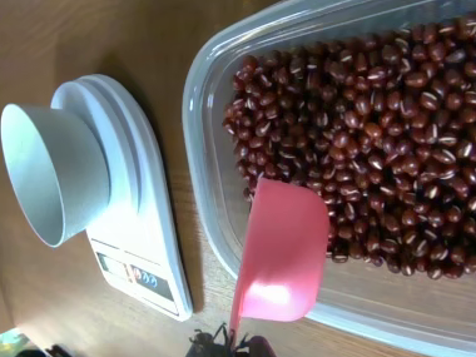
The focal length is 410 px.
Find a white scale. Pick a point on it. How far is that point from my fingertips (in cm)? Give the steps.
Where the fingertips would meet: pixel (238, 356), depth ≈ 9.5 cm
White scale: pixel (133, 232), depth ≈ 36.1 cm
Ahead = object depth - fingertip depth = 36.1 - 9.5 = 26.6 cm
Right of the fingertips ≈ -9.4 cm
Down from the fingertips ≈ -1.3 cm
Total distance = √(ahead² + right² + down²) = √(26.6² + (-9.4)² + (-1.3)²) = 28.2 cm
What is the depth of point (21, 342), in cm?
257.7
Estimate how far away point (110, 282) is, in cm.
46.5
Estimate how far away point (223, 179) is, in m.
0.195
